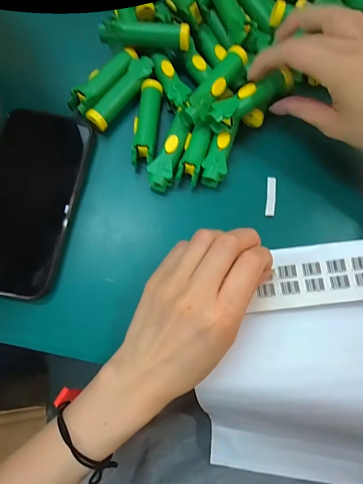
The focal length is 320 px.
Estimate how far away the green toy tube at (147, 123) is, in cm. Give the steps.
Edge pixels: (148, 78), (137, 167)
Actual size: about 8.2 cm
Size in the image = sqrt((148 - 137)^2 + (167 - 78)^2) = 90 px
Depth = focal length * actual size / size in the image = 320 * 8.2 / 90 = 29.2 cm
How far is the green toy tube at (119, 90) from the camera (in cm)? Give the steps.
Edge pixels: (150, 59), (92, 125)
Actual size: about 8.2 cm
Size in the image = sqrt((150 - 92)^2 + (125 - 59)^2) = 88 px
Depth = focal length * actual size / size in the image = 320 * 8.2 / 88 = 29.8 cm
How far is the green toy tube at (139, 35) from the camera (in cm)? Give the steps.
Edge pixels: (99, 33), (190, 37)
Actual size: about 8.3 cm
Size in the image = sqrt((190 - 99)^2 + (37 - 33)^2) = 91 px
Depth = focal length * actual size / size in the image = 320 * 8.3 / 91 = 29.2 cm
